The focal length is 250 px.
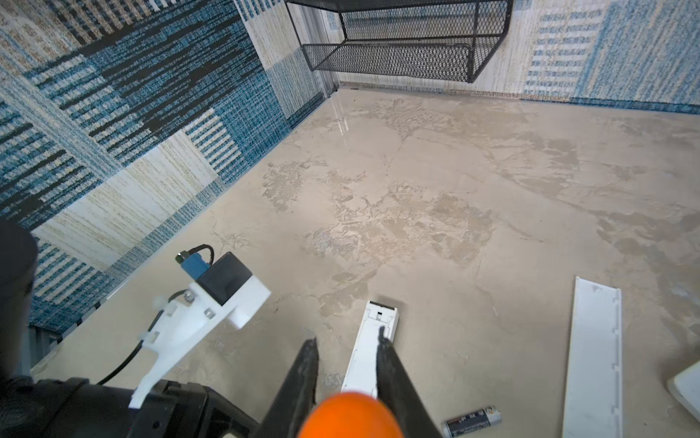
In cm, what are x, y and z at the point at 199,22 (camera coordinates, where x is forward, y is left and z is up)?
(42.7, 25.4, 31.3)

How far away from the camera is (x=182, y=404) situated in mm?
135

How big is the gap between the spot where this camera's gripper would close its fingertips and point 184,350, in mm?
121

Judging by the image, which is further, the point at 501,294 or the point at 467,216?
the point at 467,216

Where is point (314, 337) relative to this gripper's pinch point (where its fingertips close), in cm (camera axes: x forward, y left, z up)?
(16.1, 3.1, -6.7)

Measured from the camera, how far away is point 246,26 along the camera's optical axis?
19.01 inches

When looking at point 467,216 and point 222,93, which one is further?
point 222,93

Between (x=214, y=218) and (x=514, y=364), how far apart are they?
17.41 inches

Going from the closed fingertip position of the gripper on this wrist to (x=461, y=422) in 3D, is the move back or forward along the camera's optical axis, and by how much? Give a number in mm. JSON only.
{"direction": "forward", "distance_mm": 86}

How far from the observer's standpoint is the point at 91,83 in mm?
356

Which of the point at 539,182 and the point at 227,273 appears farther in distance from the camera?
the point at 539,182

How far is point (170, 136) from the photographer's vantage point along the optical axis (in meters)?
0.447

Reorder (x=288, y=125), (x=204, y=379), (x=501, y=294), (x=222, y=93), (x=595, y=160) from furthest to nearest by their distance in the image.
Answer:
(x=288, y=125) > (x=222, y=93) > (x=595, y=160) > (x=204, y=379) > (x=501, y=294)

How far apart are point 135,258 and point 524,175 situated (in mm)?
651

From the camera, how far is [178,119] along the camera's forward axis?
44.8cm

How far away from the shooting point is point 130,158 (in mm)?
415

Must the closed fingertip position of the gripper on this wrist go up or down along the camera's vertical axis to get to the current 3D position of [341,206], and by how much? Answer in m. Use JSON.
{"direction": "up", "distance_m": 0.063}

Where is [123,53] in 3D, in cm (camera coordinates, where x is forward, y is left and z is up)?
(37.0, 33.5, 22.9)

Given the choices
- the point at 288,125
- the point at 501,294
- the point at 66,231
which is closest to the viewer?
the point at 501,294

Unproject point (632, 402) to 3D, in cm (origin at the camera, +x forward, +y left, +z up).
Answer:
(16.9, -19.7, -12.0)

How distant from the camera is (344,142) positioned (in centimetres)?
45.9

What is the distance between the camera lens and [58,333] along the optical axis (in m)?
0.414

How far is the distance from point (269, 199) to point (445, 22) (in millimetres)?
412

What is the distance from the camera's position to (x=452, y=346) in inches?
8.56

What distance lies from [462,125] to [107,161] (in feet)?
1.880

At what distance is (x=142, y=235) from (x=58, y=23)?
0.305m

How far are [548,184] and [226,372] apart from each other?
41.0 centimetres
